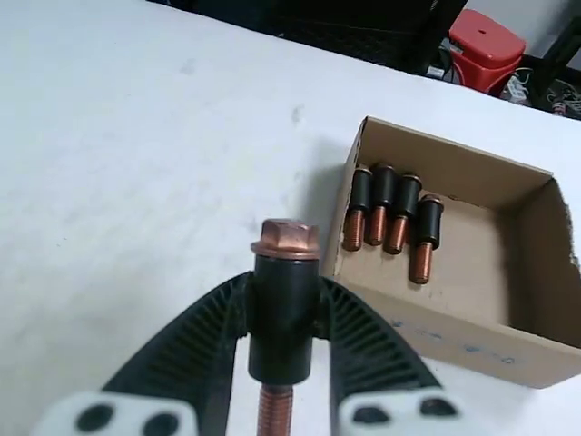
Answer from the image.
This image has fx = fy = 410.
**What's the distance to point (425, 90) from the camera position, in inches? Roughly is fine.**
About 17 inches from the camera.

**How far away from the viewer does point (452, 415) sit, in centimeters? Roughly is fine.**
Its depth is about 8 centimeters.

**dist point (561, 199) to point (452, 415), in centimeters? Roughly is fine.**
I get 28 centimeters.

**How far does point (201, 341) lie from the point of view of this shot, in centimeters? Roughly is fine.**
The depth is 10 centimeters.

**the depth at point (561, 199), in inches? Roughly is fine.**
It's 12 inches away.

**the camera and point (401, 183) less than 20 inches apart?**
Yes.

